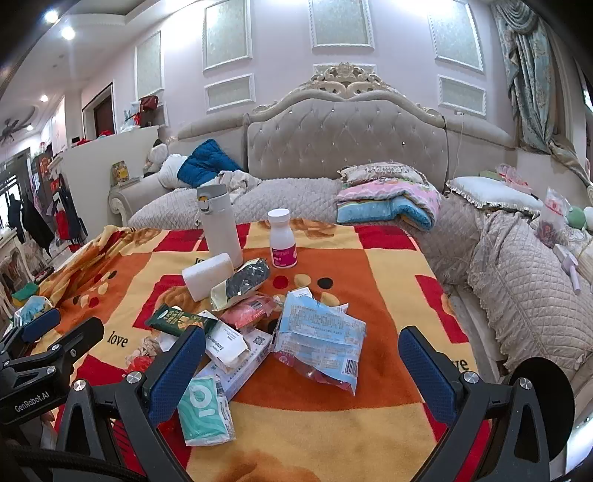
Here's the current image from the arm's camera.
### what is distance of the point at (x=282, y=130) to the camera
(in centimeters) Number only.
140

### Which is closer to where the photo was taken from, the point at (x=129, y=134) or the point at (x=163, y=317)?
point at (x=163, y=317)

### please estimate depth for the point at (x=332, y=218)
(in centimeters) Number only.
102

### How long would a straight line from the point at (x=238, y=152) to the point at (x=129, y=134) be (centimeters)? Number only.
105

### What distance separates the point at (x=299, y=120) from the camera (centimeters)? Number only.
134

